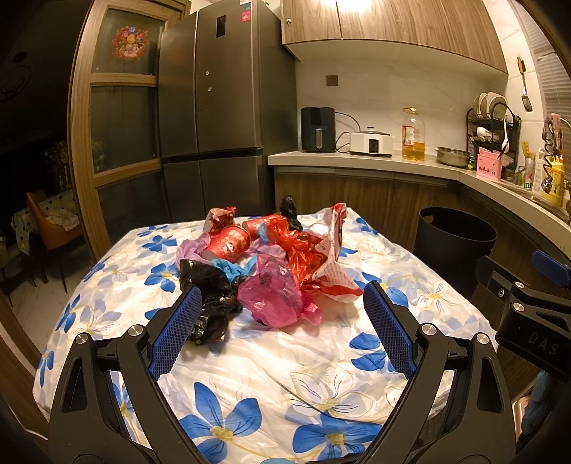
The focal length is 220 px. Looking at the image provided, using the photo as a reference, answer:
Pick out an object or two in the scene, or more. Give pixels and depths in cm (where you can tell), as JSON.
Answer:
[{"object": "pink plastic bag", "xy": [276, 297], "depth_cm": 25.4}, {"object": "black bag", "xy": [210, 297], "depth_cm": 26.6}, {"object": "dark fridge", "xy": [221, 107], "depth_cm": 91.5}, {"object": "orange chair", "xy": [53, 229]}, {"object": "red paper cup", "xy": [228, 243], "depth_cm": 38.4}, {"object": "blue-flowered cloth", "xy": [250, 361], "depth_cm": 21.6}]

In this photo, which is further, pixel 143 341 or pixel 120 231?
pixel 120 231

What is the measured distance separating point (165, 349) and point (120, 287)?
1.151 feet

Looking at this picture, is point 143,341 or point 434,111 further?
point 434,111

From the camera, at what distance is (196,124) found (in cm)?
99.5

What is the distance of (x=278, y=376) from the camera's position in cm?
20.4

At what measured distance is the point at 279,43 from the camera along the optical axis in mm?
959

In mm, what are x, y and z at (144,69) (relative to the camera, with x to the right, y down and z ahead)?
(-938, -1076, 903)

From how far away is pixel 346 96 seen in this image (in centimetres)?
128.2

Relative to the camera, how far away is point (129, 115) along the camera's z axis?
93.7 centimetres

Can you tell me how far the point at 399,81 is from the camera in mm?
1102

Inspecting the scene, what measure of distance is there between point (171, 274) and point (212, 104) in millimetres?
926

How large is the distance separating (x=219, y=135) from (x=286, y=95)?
0.561 metres

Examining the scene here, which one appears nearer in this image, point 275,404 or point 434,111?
point 275,404

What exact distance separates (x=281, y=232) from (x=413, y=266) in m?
0.264

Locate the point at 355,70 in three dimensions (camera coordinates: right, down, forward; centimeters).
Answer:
(50.6, -114.1, 117.5)

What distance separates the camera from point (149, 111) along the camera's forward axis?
1079 millimetres

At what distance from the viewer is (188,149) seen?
42.39 inches
